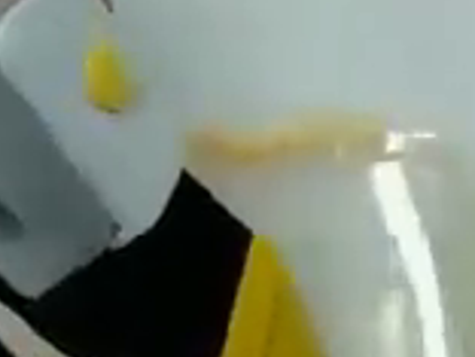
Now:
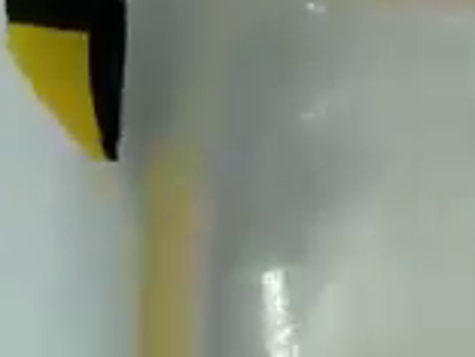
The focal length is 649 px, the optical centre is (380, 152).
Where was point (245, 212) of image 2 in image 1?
out of view
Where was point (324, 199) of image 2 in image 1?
out of view
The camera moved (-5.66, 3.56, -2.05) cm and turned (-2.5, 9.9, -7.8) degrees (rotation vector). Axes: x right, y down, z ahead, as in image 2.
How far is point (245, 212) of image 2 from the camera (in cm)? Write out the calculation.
Match in image 1: out of view, so can't triangulate
Depth ≈ 21.1 cm
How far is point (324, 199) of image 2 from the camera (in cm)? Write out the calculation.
Match in image 1: out of view, so can't triangulate
Depth ≈ 21.6 cm
